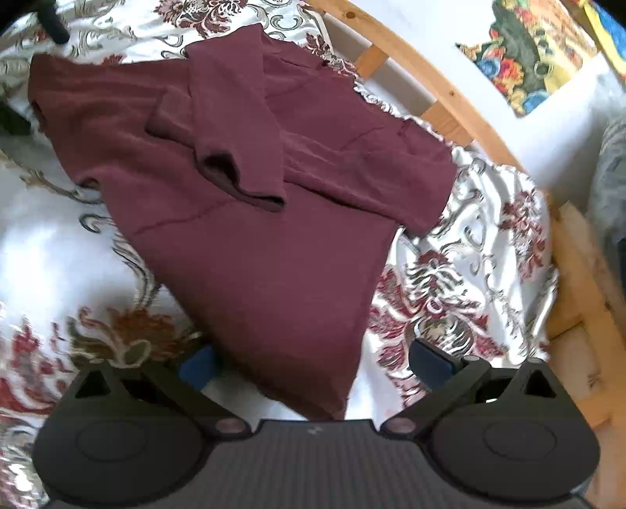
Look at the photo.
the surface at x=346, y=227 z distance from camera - 26 centimeters.
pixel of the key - No key in view.
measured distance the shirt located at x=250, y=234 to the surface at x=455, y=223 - 29 centimeters.
